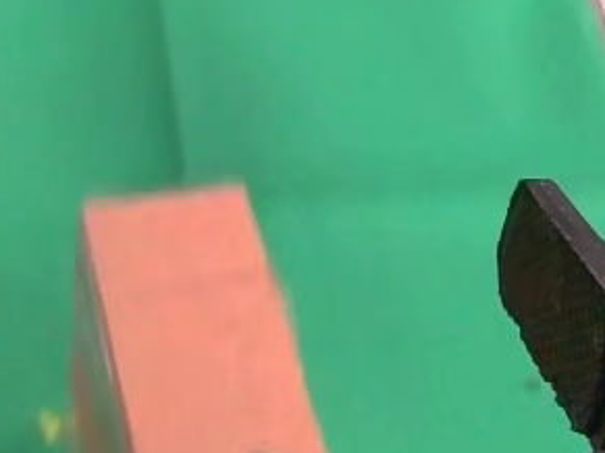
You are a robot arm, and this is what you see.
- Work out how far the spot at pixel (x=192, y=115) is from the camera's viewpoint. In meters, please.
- 0.587 m
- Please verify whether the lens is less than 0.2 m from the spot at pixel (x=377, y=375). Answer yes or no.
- no
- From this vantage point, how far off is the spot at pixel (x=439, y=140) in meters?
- 0.609 m
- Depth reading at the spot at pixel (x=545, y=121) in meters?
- 0.629 m
